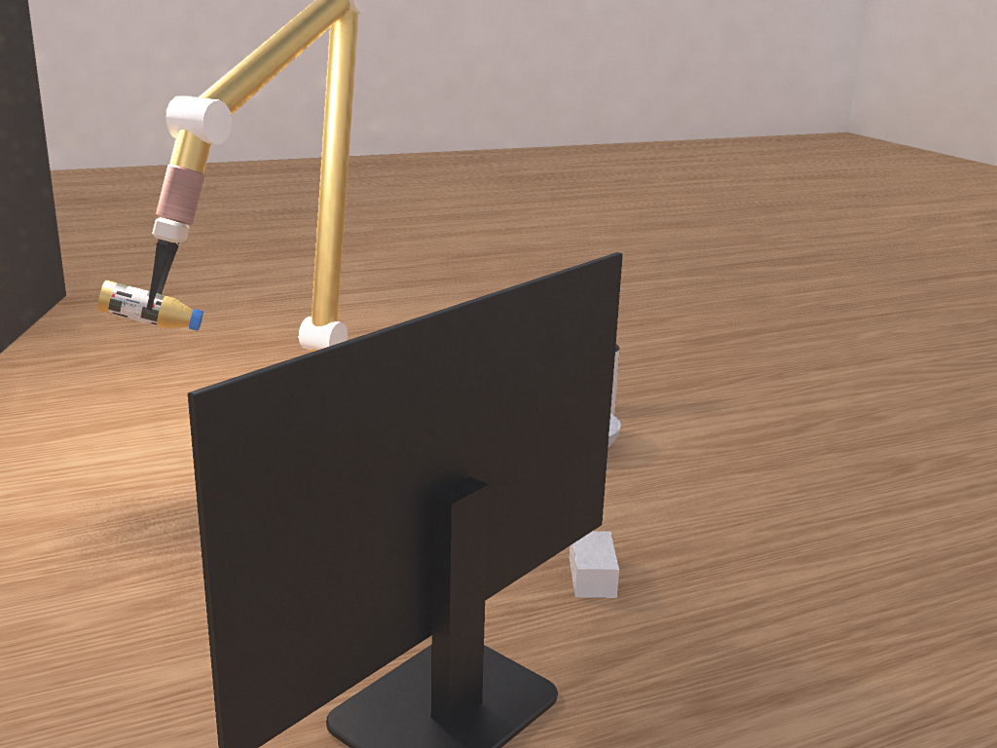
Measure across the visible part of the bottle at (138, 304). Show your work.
Real span: about 14.2 cm
Opposite edges: (99, 294), (201, 321)
Span in the image = sqrt((201 - 99)^2 + (321 - 294)^2) = 106 px
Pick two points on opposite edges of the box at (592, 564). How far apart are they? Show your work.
Real span: about 6.1 cm
Opposite edges: (571, 564), (617, 564)
Span in the image = 617 - 571 = 46 px
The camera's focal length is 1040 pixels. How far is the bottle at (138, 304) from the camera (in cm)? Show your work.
Distance from the camera = focal length * real span / span in the image = 1040 * 14.2 / 106 = 139.3 cm
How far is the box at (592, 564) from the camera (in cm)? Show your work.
Distance from the camera = focal length * real span / span in the image = 1040 * 6.1 / 46 = 137.9 cm
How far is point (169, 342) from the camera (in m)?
2.181
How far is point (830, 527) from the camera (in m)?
1.546
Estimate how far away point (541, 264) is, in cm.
281.5
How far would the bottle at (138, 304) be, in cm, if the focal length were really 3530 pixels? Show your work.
Distance from the camera = focal length * real span / span in the image = 3530 * 14.2 / 106 = 472.9 cm
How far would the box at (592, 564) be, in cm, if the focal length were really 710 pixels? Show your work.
Distance from the camera = focal length * real span / span in the image = 710 * 6.1 / 46 = 94.2 cm
